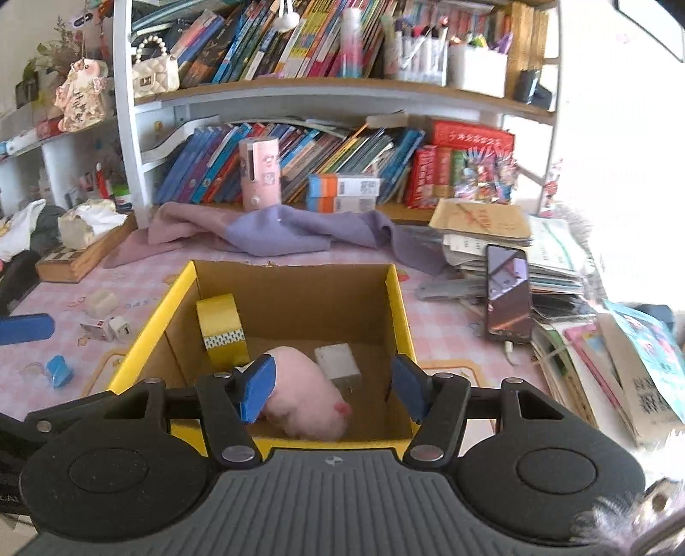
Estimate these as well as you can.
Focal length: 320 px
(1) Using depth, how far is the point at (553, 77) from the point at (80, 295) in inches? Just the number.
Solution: 42.0
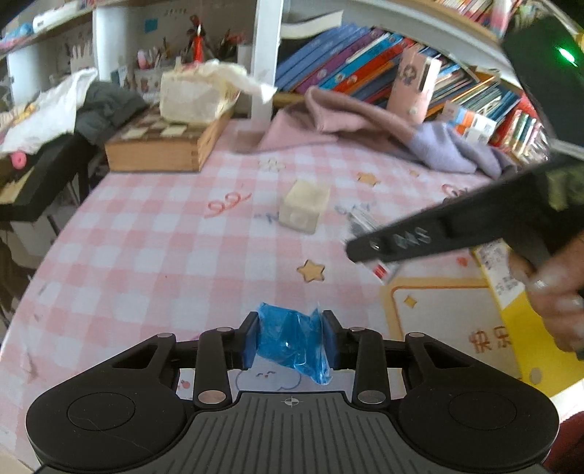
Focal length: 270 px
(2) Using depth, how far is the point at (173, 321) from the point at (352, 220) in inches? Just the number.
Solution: 8.5
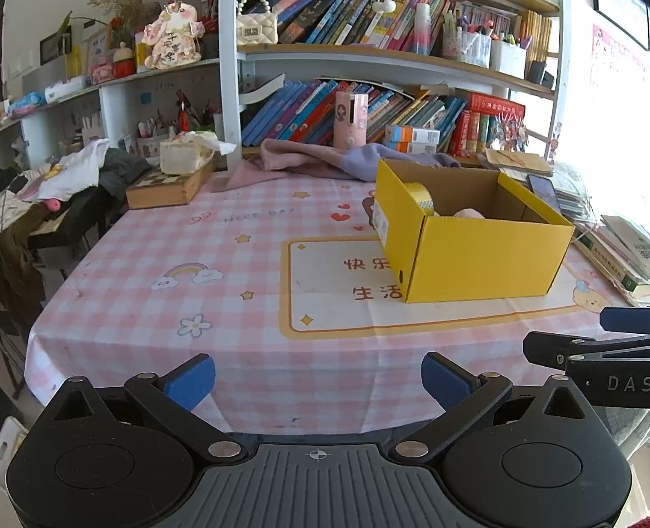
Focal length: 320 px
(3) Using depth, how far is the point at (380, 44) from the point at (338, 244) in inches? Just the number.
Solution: 23.9
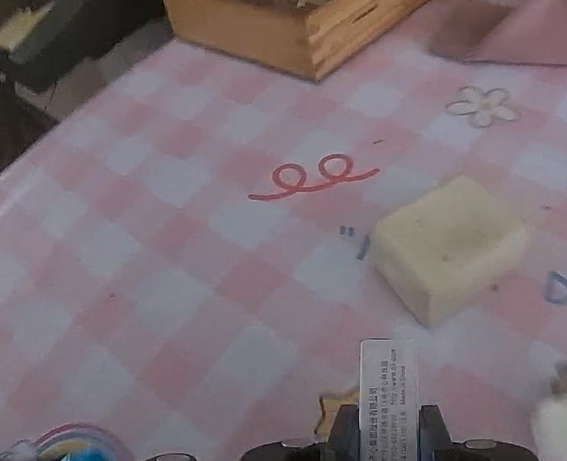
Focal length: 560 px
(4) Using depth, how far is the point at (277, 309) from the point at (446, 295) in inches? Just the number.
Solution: 2.9
